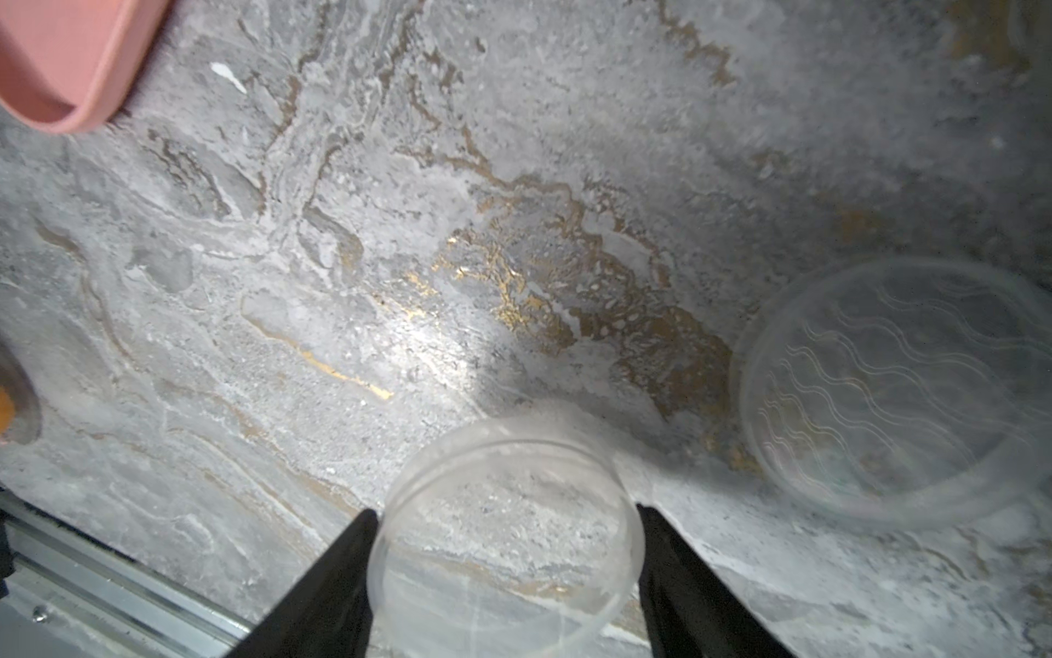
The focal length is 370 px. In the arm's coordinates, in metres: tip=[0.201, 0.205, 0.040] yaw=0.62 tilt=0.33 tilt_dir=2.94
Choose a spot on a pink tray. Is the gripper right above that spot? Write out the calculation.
Pink tray: at (74, 46)
Spot straight below the gripper: (534, 458)
Offset right in the picture ≈ -0.169 m
Offset up in the picture ≈ 0.130 m
Picture right, in the arm's axes = (cos(yaw), sin(yaw)) = (cos(0.62), sin(0.62)) = (0.814, 0.581)
Picture up, in the arm's axes = (-sin(yaw), cos(yaw)) = (-0.581, 0.814)
Move = offset right * picture right + offset up * picture up = -0.169 * (0.814, 0.581) + 0.130 * (-0.581, 0.814) = (-0.213, 0.008) m
Goal = tip + move = (0.201, 0.205) + (-0.213, 0.008) = (-0.012, 0.213) m
Distance to move = sqrt((-0.213)^2 + 0.008^2) = 0.213 m
Lined up (within 0.02 m)? 0.213 >= 0.02, so no
